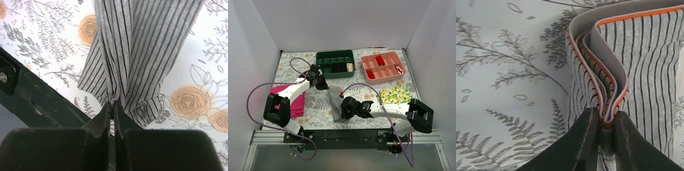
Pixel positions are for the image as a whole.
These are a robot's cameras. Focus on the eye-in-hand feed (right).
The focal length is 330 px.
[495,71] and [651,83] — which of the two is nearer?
[495,71]

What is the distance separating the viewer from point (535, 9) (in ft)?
0.643

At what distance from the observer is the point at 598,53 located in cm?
17.7

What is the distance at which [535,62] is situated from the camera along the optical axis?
0.694 feet

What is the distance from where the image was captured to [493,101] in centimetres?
21.4

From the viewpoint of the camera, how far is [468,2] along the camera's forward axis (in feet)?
0.598

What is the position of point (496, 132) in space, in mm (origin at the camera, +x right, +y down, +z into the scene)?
(-49, 31, 225)

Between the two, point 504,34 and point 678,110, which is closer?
point 504,34

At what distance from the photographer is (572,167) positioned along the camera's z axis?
0.083 m

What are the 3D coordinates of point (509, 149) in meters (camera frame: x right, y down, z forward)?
(-0.042, 0.045, 0.235)

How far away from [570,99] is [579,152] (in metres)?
0.131

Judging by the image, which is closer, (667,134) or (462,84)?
(462,84)

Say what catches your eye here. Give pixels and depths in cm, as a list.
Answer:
- orange-pink trimmed waistband [607, 99]: 15.3 cm
- striped cloth [653, 58]: 23.0 cm

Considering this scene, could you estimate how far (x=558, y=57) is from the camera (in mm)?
215

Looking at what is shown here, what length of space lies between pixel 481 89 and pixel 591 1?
88 millimetres

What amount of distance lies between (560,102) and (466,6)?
0.089 m

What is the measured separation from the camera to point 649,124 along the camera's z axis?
0.824 ft

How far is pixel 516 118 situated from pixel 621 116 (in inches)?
4.38
